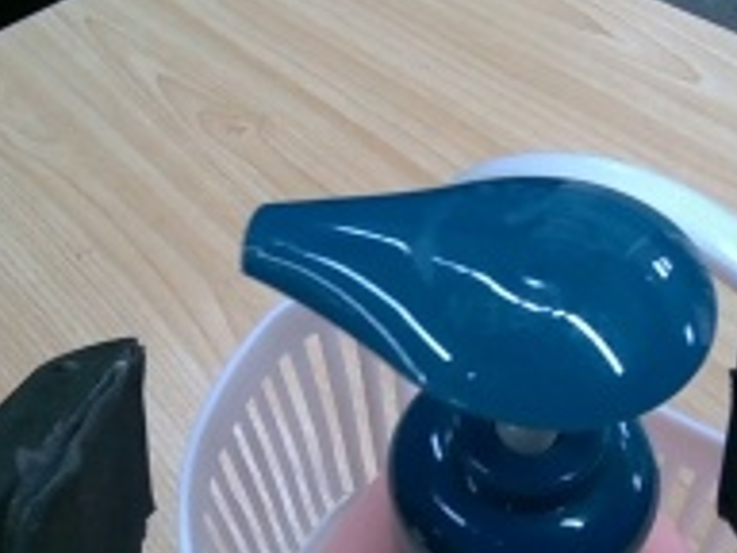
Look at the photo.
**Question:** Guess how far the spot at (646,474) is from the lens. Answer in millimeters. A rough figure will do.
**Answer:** 104

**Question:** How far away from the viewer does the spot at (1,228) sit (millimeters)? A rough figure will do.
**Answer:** 350

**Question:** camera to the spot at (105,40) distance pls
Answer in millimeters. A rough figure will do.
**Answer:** 438

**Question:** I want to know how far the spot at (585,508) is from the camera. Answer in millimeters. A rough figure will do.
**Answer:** 106

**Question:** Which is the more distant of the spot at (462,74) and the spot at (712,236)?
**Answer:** spot at (462,74)

